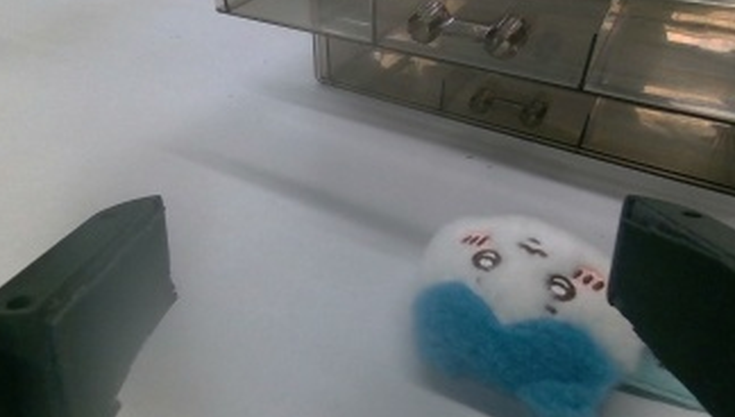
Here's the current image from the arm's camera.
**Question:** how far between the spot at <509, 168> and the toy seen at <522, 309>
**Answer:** 10.8 cm

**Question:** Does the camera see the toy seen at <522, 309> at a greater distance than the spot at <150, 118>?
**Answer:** No

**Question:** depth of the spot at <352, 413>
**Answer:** 14.2 cm

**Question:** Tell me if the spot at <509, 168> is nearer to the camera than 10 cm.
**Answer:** No

